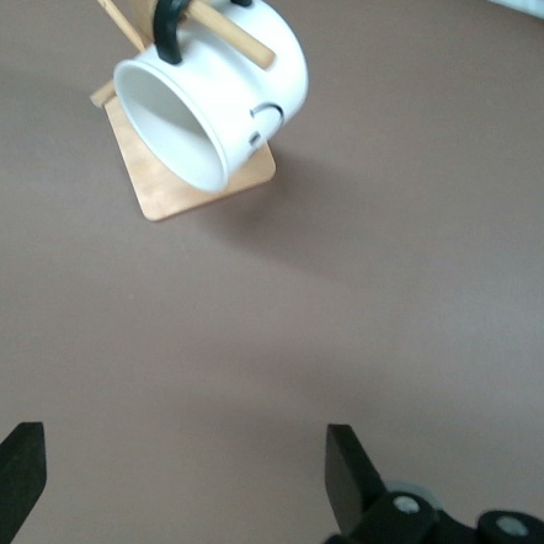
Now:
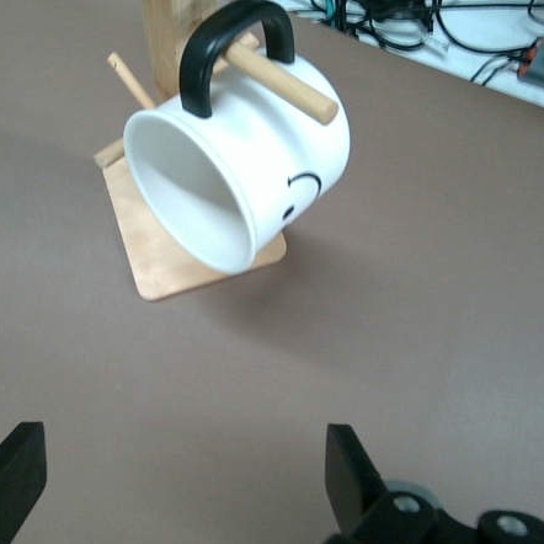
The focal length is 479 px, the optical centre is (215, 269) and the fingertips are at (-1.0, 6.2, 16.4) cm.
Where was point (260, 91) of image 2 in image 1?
[219, 39]
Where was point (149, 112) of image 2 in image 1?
[131, 62]
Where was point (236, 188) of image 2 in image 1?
[207, 125]
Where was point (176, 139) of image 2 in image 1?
[155, 84]
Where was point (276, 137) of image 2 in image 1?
[236, 75]
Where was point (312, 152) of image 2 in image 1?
[268, 86]
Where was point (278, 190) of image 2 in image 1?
[243, 122]
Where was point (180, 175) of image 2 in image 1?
[165, 112]
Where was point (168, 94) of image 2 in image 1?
[148, 38]
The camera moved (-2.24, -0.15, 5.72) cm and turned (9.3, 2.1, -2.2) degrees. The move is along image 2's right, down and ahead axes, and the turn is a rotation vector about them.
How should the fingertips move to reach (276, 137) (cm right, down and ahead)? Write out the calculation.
In image 1: (236, 75)
Lens distortion: small
Without the rotation = (236, 75) rotated by (-9.3, -2.1, 2.2) degrees = (223, 161)
Disparity in x = 223 - 276 = -53 px
Pixels from centre = 223 - 215 = 8 px
Depth = (focal length × move right - pixels from centre × move ahead) / disparity = (479 × (-2.24) - 8 × 5.72) / (-53) = (-1072.96 - 45.76) / (-53) = -1118.72 / (-53) = 21.1 cm
Right of the camera = (x - centre x) × depth / focal length = (276 - 215) × 21.1 / 479 = 2.7 cm
Down from the camera = (y - centre y) × depth / focal length = (137 - 269) × 21.1 / 479 = -5.8 cm
From the fingertips = (right, down, depth) - fingertips = (2.7, -5.8, 21.1) - (-1.0, 6.2, 16.4) = (3.7, -12.0, 4.7) cm
Would closing now pinch that exact spot? no
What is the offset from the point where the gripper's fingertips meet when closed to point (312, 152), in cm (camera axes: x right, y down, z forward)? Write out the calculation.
In image 1: (268, 86)
Lens distortion: small
Without the rotation = (268, 86) rotated by (-9.3, -2.1, 2.2) degrees = (253, 173)
Disparity in x = 253 - 312 = -59 px
Pixels from centre = 253 - 215 = 38 px
Depth = (focal length × move right - pixels from centre × move ahead) / disparity = (479 × (-2.24) - 38 × 5.72) / (-59) = (-1072.96 - 217.36) / (-59) = -1290.32 / (-59) = 21.9 cm
Right of the camera = (x - centre x) × depth / focal length = (312 - 215) × 21.9 / 479 = 4.4 cm
Down from the camera = (y - centre y) × depth / focal length = (152 - 269) × 21.9 / 479 = -5.3 cm
From the fingertips = (right, down, depth) - fingertips = (4.4, -5.3, 21.9) - (-1.0, 6.2, 16.4) = (5.4, -11.5, 5.5) cm
Would closing now pinch that exact spot? no
